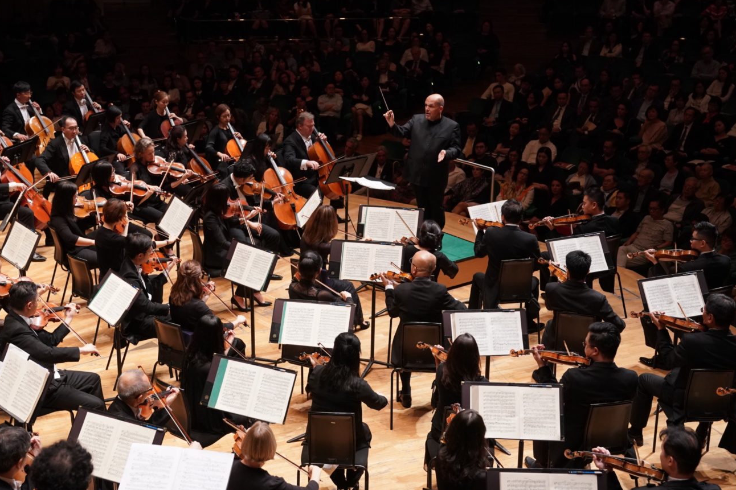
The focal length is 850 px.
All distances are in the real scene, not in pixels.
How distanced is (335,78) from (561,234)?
17.1 feet

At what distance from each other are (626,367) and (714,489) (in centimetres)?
302

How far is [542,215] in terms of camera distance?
9479 millimetres

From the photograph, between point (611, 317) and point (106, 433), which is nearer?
point (106, 433)

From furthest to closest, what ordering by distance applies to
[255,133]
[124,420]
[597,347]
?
[255,133] > [597,347] > [124,420]

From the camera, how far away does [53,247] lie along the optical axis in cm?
877

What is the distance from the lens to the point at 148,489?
3653 mm

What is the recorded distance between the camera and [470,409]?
432 cm

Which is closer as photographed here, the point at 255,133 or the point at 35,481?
the point at 35,481

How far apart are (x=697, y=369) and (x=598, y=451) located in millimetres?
1325

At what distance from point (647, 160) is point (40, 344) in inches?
270

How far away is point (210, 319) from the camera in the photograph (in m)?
5.03

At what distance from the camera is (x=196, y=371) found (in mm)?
4971

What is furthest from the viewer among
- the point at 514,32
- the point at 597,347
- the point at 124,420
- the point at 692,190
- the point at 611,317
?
the point at 514,32

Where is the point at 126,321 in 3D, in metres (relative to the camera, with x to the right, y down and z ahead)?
(-1.74, 0.55, 6.07)

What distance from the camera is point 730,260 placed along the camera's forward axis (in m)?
7.09

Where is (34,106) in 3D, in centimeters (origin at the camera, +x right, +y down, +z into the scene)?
(-390, -162, 981)

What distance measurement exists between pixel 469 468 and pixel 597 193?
12.8 ft

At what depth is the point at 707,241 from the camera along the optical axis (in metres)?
6.51

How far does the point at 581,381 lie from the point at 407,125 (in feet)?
12.6

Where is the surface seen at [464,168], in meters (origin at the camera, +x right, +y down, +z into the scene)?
(1.20, -0.96, 10.67)

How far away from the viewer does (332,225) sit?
6803mm
